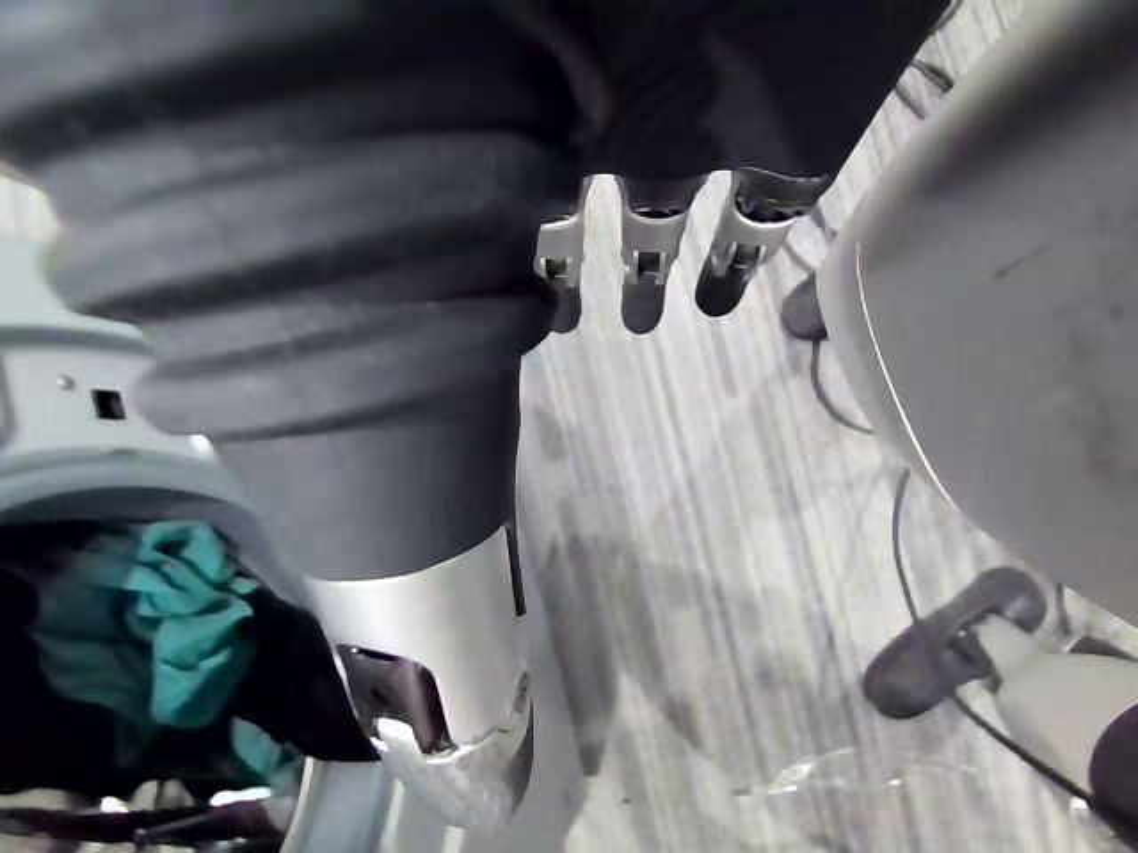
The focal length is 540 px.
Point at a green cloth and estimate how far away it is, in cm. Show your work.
Pixel: (144, 608)
Opposite edges: (101, 534), (200, 727)
Apparent size = sqrt((200 - 101)^2 + (727 - 534)^2) = 217 px
True size: about 13.6 cm
Distance = focal length * true size / apparent size = 540 * 13.6 / 217 = 33.8 cm
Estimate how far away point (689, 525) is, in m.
0.627
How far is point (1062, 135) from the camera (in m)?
0.113
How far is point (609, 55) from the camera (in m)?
0.056
